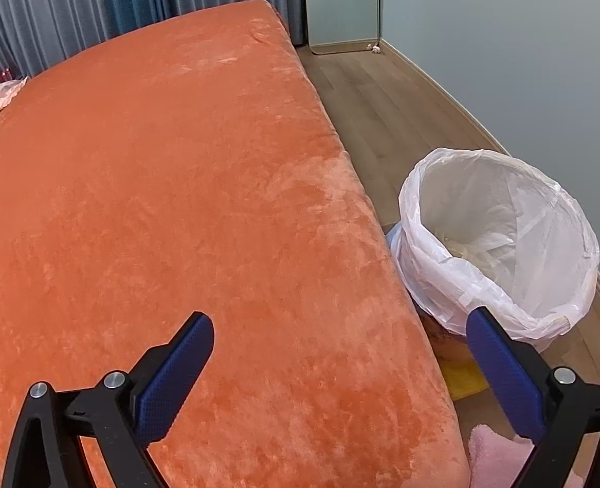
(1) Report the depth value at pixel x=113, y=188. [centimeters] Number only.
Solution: 42
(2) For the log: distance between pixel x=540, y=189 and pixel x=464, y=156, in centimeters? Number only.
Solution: 12
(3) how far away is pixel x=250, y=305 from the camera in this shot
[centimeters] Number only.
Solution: 29
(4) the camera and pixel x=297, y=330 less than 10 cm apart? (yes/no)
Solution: No.
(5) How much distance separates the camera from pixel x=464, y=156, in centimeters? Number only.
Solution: 35
